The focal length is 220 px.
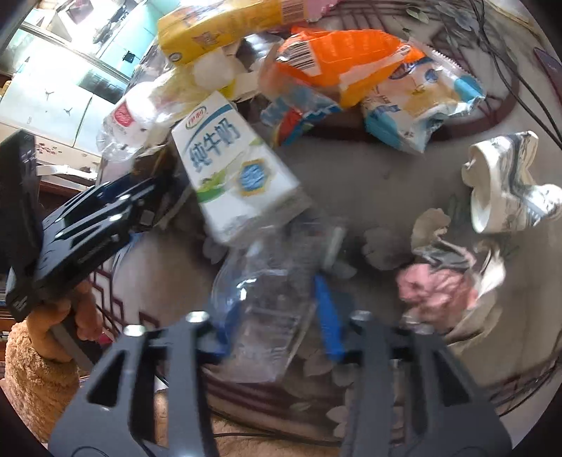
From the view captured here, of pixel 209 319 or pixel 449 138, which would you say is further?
pixel 449 138

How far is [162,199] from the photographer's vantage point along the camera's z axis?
16.3 cm

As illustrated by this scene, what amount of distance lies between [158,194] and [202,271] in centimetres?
7.5

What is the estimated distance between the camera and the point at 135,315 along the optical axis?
0.677 ft

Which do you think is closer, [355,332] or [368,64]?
[355,332]

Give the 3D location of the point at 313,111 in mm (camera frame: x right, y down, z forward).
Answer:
(21, -68, 123)

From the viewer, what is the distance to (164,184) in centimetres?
16.2

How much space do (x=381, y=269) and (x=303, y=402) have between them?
124 mm

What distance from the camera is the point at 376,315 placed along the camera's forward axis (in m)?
0.122

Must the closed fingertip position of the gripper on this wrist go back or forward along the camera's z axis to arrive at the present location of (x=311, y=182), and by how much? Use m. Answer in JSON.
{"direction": "forward", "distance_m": 0.020}

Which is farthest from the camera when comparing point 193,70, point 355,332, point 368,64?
point 193,70

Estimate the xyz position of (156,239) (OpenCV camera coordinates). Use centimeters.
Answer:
(-12.9, 2.0, 20.1)

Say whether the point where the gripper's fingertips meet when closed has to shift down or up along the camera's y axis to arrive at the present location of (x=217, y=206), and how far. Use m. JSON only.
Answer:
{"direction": "up", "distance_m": 0.045}

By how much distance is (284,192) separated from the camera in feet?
0.365

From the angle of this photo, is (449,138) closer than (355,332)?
No

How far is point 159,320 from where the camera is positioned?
189 millimetres

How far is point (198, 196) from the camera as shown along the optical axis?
0.419 feet

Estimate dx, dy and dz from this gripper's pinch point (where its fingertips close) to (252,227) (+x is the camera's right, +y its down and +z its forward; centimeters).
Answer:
(-1.6, -3.2, -1.1)

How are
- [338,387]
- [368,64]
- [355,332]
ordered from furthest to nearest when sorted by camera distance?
1. [338,387]
2. [368,64]
3. [355,332]

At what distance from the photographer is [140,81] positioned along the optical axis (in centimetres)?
29.1

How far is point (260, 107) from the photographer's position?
172 millimetres

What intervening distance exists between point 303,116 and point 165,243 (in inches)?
6.74

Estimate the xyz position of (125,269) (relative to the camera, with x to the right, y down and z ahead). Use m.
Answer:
(-0.197, 0.063, 0.220)

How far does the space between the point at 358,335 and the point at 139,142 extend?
213 mm

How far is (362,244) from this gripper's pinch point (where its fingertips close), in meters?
0.057

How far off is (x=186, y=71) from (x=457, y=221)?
0.246m
